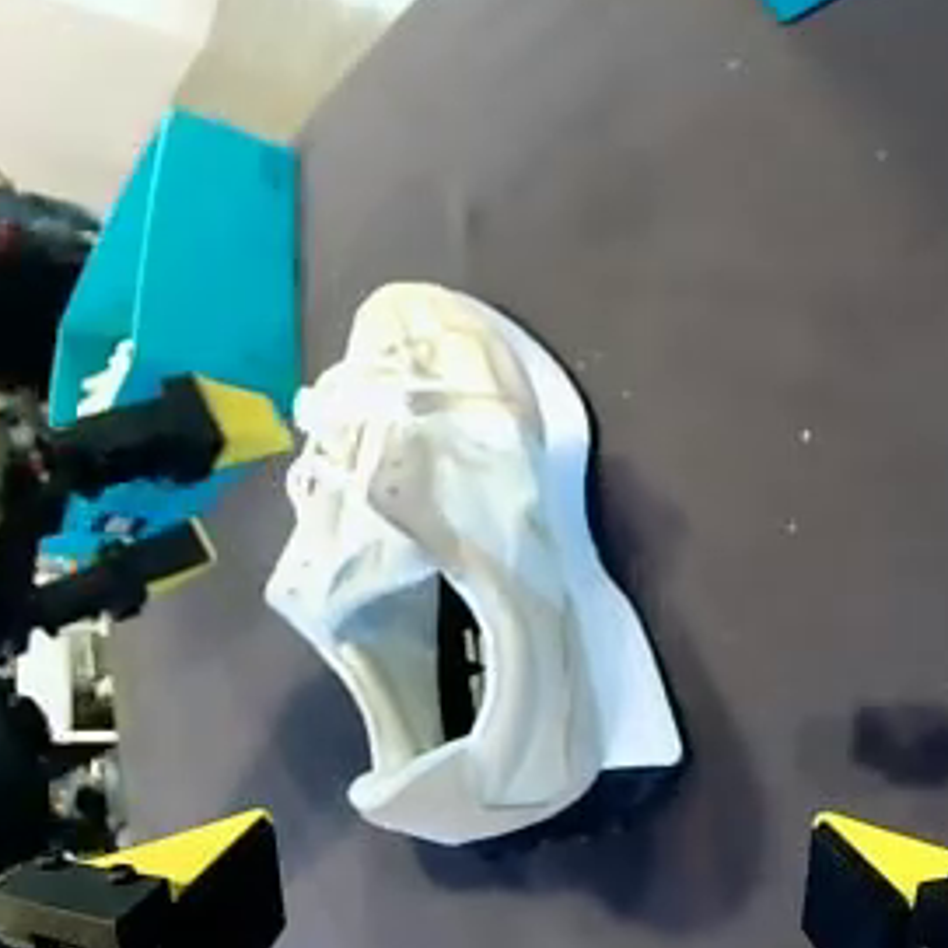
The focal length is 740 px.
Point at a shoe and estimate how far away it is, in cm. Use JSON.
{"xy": [467, 592], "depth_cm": 25.5}
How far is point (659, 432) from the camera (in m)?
0.307
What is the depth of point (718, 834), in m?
0.271
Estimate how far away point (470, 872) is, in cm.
36.4
